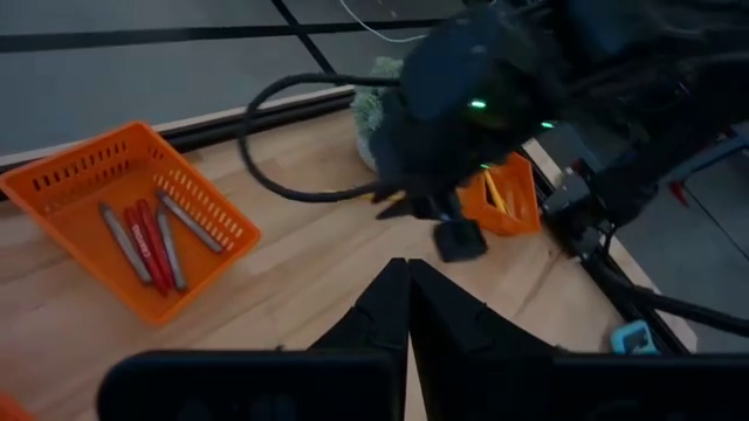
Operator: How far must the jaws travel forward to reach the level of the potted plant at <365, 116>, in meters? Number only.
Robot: 0.373
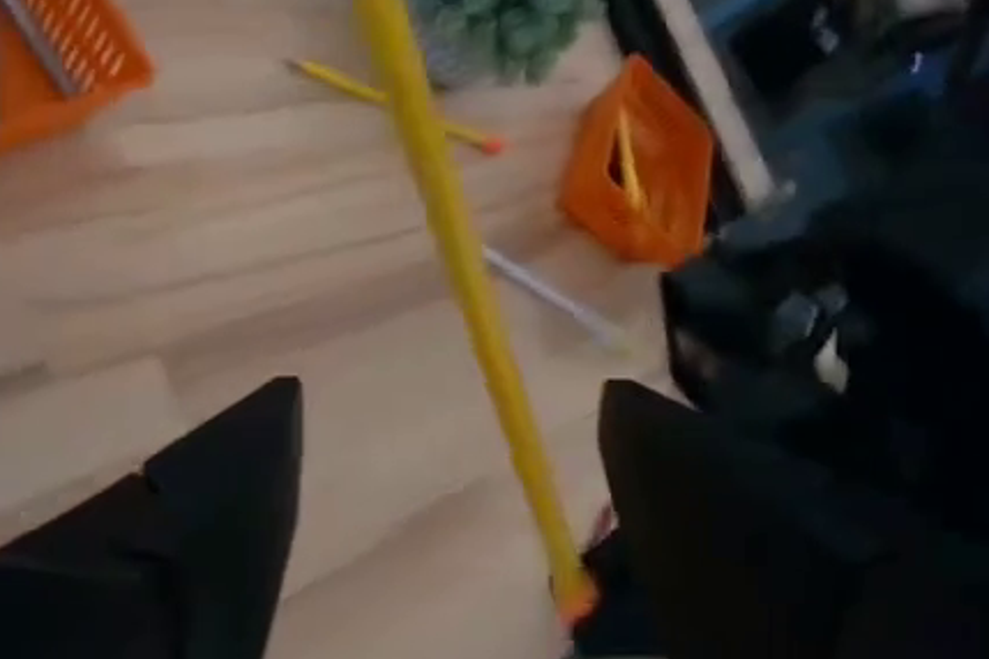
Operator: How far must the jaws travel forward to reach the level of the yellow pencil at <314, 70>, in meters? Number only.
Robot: 0.398
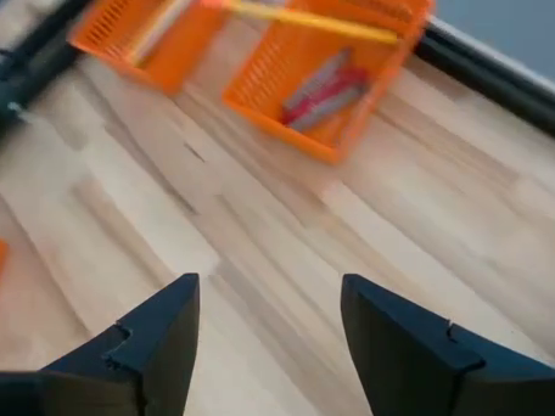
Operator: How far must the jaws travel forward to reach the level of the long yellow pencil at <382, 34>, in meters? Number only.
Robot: 0.286
